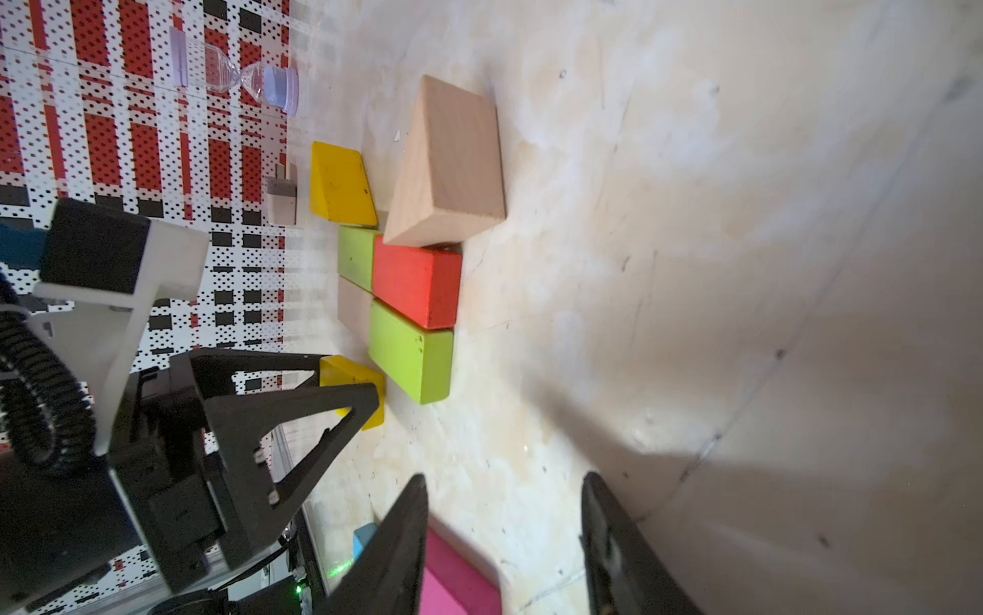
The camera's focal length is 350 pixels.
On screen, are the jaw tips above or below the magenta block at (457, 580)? above
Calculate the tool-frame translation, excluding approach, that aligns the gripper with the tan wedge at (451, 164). left by 1.4 cm; up by 7.6 cm
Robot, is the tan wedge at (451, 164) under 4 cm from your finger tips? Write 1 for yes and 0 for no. 0
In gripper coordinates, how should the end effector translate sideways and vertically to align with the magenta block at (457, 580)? left by 1.5 cm; down by 6.5 cm
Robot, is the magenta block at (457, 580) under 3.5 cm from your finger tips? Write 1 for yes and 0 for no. 0
